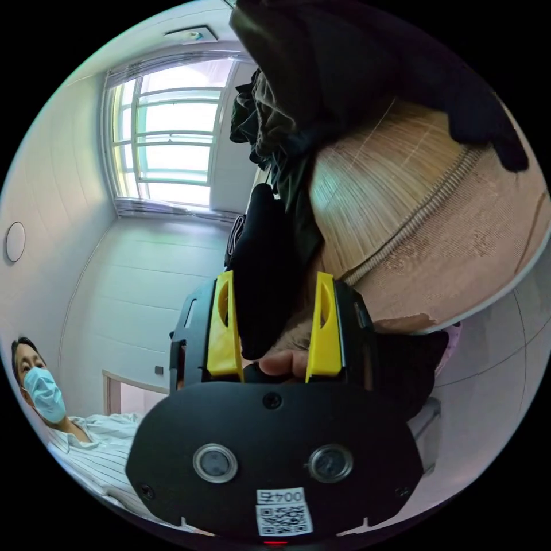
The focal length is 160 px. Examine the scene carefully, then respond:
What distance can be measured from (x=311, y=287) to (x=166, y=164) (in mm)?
3891

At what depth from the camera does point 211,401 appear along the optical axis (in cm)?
4.5

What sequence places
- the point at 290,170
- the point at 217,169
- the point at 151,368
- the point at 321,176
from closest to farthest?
the point at 321,176 → the point at 290,170 → the point at 151,368 → the point at 217,169

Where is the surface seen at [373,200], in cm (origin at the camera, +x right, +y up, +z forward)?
(10.3, 8.8, 14.3)

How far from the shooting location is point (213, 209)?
323.1 centimetres

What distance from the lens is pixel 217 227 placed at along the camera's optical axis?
11.275 ft

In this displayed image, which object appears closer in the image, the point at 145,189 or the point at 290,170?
the point at 290,170

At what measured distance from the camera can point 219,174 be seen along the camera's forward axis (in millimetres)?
2533

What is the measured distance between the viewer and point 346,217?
188mm

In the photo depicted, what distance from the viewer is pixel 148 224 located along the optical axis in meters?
2.878

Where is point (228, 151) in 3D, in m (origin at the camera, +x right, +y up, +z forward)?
(-0.841, 2.225, 2.151)

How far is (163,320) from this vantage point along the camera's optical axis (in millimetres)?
2196

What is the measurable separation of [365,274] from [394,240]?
4.8 centimetres

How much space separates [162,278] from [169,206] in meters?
1.658

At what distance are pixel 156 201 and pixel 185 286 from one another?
87.19 inches

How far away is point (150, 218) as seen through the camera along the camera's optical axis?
9.706ft

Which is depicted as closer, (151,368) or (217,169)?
(151,368)

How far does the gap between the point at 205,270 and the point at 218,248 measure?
596 mm

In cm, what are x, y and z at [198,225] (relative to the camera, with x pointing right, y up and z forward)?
(-179.8, 126.6, 328.6)

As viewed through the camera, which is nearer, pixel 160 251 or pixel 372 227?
pixel 372 227

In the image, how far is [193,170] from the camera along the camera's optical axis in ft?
8.230

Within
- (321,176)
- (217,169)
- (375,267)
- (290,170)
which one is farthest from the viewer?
(217,169)

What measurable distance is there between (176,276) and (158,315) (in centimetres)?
78.7
